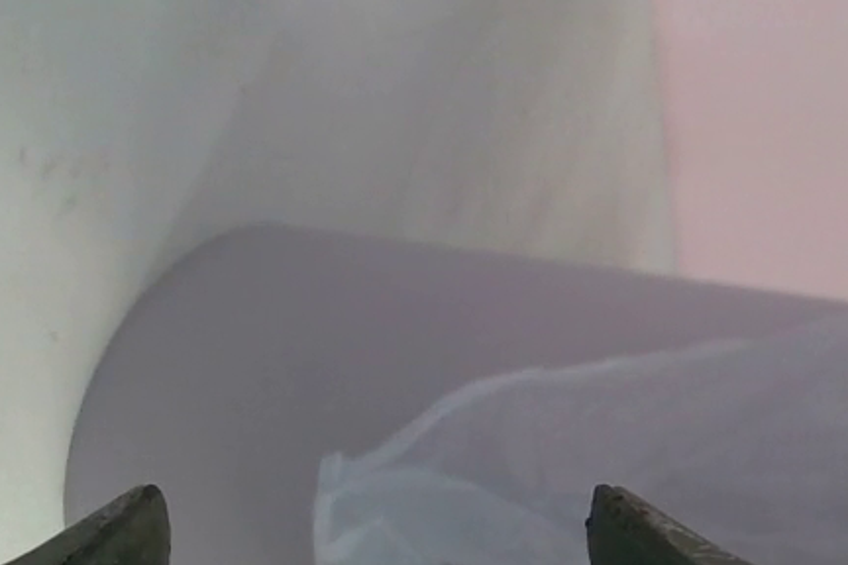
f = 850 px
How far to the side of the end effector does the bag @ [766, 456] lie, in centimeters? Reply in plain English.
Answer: Seen from the wrist camera, the bag @ [766, 456] is offset from the fingertips by 8.1 centimeters to the right.
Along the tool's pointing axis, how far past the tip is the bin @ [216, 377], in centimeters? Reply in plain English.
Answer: The along-axis distance from the fingertips to the bin @ [216, 377] works out to 9.2 centimeters.
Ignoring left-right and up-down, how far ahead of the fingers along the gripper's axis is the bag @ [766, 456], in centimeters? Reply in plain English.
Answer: Depth-wise, along the approach, the bag @ [766, 456] lies in front of the fingers by 2.1 centimeters.
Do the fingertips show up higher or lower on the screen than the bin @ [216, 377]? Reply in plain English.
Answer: In the picture, the fingertips appear lower than the bin @ [216, 377].
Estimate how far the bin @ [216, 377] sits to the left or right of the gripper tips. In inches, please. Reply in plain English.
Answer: In the left-right direction, the bin @ [216, 377] is displaced from the claw by 2.0 inches to the left.
